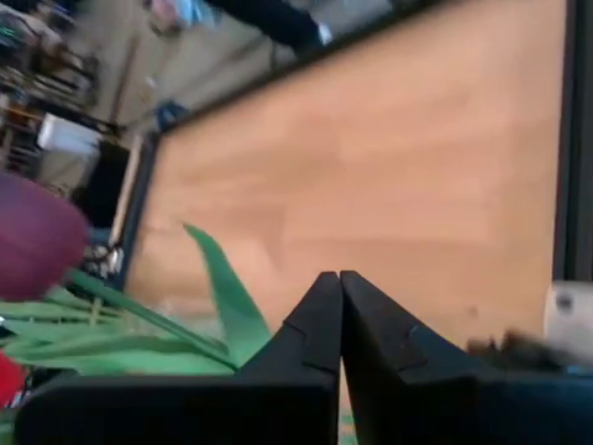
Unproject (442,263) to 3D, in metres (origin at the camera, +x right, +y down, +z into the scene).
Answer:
(0.123, 0.035, 0.336)

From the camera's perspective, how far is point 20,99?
4441 millimetres

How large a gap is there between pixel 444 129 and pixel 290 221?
217 mm

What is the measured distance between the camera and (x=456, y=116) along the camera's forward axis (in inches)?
14.24

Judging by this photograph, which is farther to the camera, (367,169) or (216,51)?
(216,51)

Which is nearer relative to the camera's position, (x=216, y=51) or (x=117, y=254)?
(x=117, y=254)

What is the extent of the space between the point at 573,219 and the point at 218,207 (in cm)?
51.0

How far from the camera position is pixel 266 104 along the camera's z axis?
24.69 inches

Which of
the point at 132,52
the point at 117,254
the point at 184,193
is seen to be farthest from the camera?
the point at 132,52

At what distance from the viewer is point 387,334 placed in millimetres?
69

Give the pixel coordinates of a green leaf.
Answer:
(221,297)

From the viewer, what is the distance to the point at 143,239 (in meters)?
0.882

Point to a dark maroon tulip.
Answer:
(11, 229)

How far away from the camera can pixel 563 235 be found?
0.875 ft

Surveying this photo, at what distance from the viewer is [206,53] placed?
2991mm

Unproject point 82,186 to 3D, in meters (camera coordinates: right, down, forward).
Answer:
(-1.465, -0.250, 2.733)

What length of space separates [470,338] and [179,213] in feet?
1.978

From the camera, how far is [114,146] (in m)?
2.782

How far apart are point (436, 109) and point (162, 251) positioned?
0.595 m
